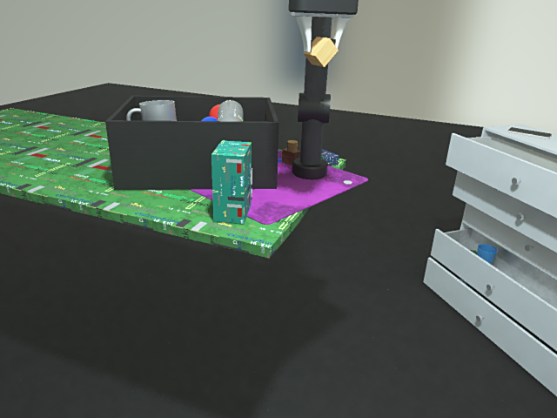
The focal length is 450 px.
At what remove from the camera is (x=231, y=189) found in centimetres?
93.3

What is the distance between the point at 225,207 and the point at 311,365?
97.9 centimetres

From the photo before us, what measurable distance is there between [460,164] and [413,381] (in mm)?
883

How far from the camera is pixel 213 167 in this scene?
91.7 cm

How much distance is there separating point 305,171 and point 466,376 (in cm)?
105.9

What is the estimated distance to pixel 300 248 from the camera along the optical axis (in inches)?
97.96

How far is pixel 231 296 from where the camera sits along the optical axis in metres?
2.071

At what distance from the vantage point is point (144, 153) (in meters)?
1.076

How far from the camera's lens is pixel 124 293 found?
6.788 ft

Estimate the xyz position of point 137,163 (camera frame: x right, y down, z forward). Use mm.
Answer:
(-337, -110, 1084)

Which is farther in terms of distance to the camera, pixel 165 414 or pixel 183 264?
pixel 183 264

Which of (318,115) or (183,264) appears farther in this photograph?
(183,264)

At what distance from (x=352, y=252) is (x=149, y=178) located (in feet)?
5.158

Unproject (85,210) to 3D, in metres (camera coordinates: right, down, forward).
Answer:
(-0.444, 0.003, 1.040)

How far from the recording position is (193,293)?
6.844 ft

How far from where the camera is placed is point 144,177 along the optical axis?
1101 millimetres

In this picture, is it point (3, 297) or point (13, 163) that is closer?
point (13, 163)
